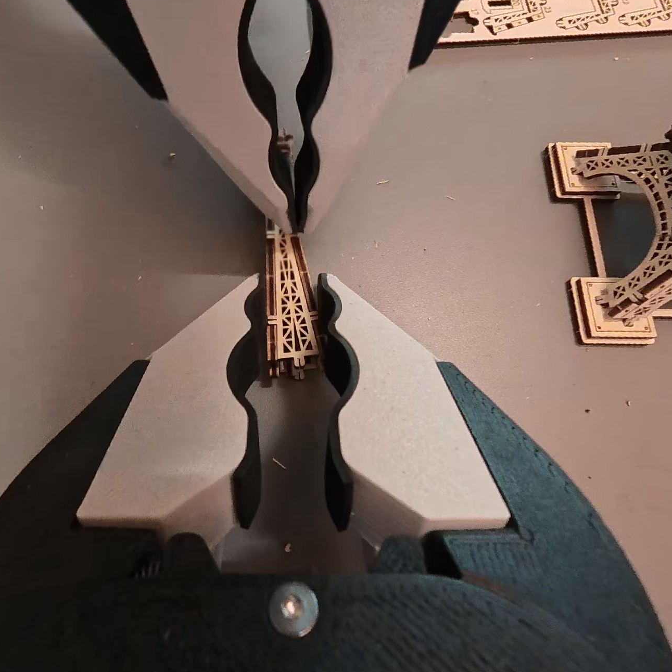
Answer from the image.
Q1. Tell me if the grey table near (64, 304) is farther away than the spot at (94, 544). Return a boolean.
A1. true

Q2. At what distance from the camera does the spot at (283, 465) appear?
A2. It's about 5.6in away.

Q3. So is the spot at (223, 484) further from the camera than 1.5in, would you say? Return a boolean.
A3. true

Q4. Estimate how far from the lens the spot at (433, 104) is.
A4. Its depth is about 7.2in.

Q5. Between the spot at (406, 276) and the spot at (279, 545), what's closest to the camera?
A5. I'd say the spot at (279, 545).

